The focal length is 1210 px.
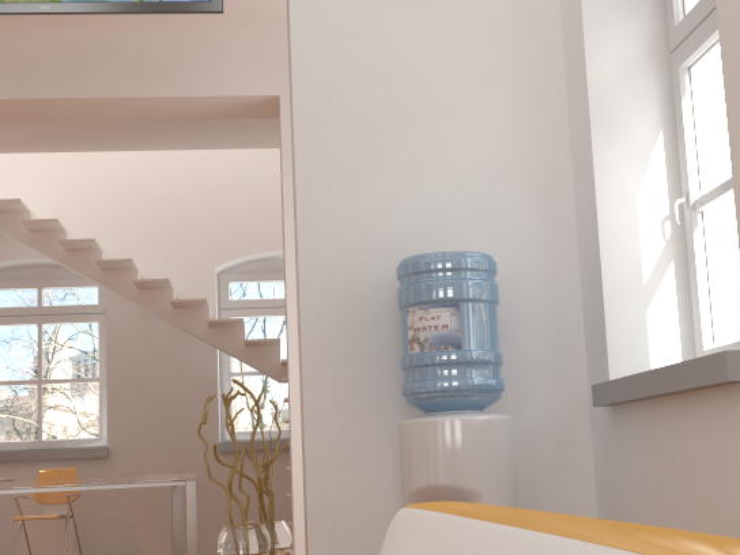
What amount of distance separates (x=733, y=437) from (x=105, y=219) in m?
8.61

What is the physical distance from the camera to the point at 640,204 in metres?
4.55

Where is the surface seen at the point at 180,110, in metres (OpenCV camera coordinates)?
(-1.19, -1.05, 7.59)

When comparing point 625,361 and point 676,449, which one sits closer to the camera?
point 676,449

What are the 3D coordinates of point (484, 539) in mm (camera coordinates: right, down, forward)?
(167, 381, 1754)

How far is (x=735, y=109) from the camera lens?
3.19 m

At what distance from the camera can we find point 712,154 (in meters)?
4.61

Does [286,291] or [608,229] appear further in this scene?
[286,291]

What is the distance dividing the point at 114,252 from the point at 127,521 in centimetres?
242

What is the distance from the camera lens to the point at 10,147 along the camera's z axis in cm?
973

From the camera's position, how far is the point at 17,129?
9.25m

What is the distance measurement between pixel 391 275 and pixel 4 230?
6.47 meters

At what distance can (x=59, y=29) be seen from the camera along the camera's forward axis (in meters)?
7.21

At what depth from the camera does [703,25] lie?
14.0 ft

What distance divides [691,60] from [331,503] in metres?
2.14

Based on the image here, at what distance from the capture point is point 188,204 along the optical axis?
1120cm

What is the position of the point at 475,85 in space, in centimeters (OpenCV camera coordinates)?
(43, -78, 489)

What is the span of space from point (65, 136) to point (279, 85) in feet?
9.21

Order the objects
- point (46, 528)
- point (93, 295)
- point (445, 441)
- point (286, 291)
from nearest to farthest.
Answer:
1. point (445, 441)
2. point (286, 291)
3. point (46, 528)
4. point (93, 295)

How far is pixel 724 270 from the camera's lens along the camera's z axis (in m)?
4.54

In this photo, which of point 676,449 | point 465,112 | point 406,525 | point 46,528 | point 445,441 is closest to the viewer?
point 406,525

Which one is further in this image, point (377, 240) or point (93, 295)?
point (93, 295)

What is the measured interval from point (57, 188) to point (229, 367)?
7.48ft
